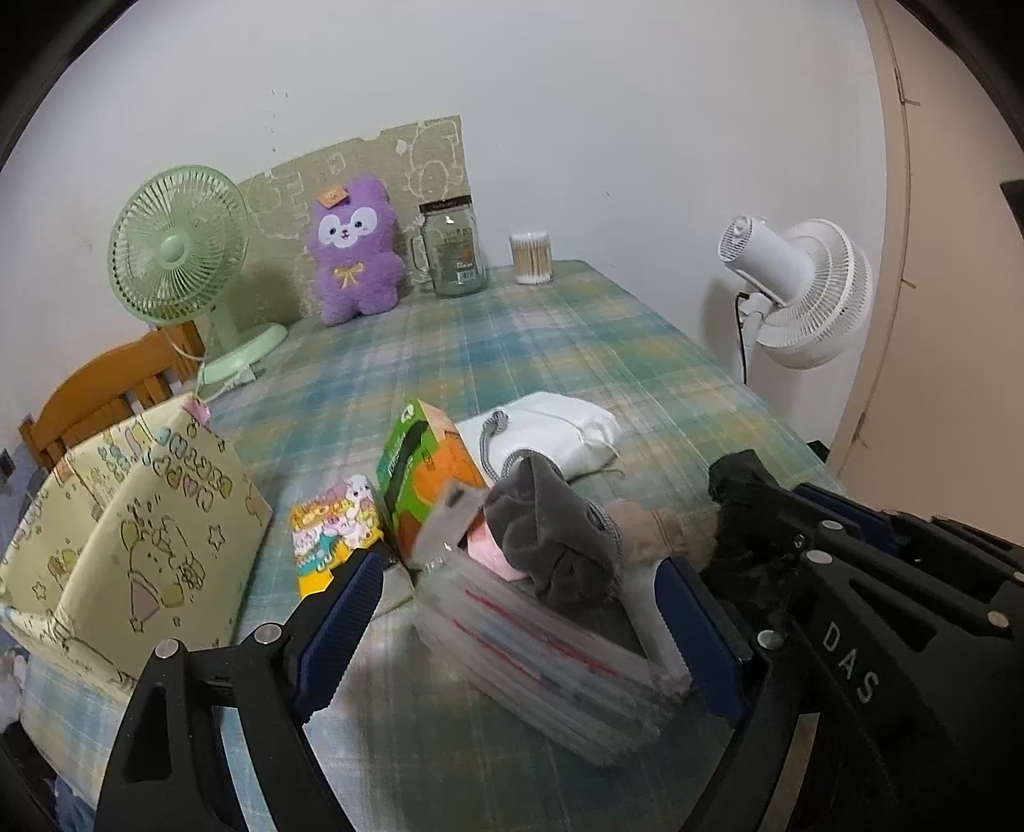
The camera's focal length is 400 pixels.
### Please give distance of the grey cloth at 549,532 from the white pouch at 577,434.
My estimate is 8.8 cm.

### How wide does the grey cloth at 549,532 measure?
3.3 cm wide.

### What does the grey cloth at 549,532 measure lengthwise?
Approximately 5.7 cm.

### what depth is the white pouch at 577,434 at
About 20.1 cm.

